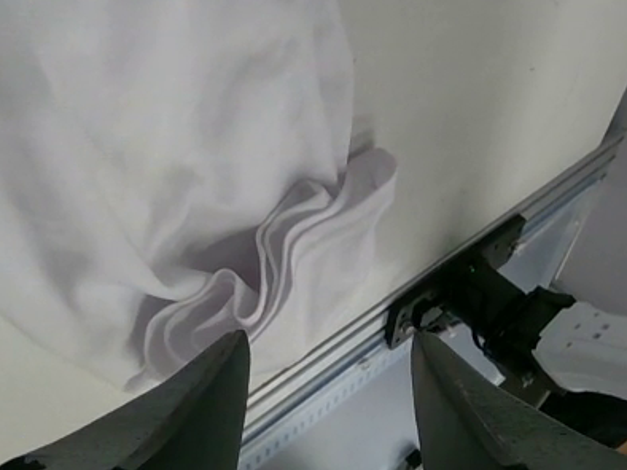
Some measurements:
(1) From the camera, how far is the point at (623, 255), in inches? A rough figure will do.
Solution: 33 in
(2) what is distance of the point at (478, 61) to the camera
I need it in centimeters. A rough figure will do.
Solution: 42 cm
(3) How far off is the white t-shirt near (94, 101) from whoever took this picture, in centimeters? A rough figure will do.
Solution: 24 cm
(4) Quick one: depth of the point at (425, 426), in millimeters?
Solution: 126 mm
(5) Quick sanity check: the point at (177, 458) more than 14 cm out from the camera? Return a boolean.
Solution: False
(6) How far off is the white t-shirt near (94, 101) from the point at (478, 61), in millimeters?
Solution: 269 mm
